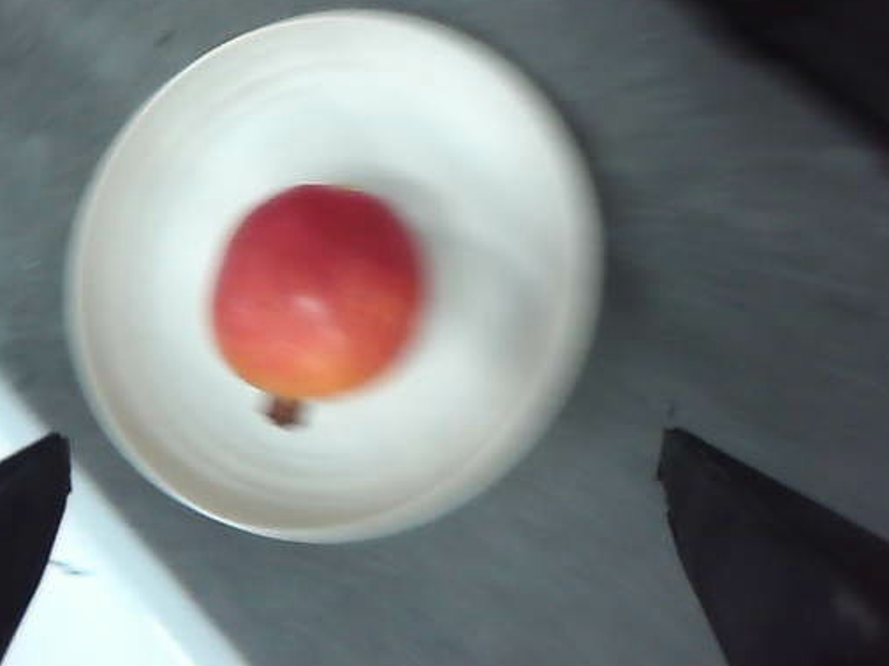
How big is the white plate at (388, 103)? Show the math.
Physical span ≈ 21.0 cm
Opposite edges: (69, 275), (599, 275)
Span in the image = 599 − 69 = 530 px
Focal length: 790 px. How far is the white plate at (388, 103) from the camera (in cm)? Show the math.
Depth = focal length × physical span ÷ span in the image = 790 × 21.0 ÷ 530 = 31.3 cm
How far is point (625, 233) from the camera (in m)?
0.312
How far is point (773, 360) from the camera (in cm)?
29.8
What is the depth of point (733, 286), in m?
0.303
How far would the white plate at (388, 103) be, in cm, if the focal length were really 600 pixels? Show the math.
Depth = focal length × physical span ÷ span in the image = 600 × 21.0 ÷ 530 = 23.8 cm
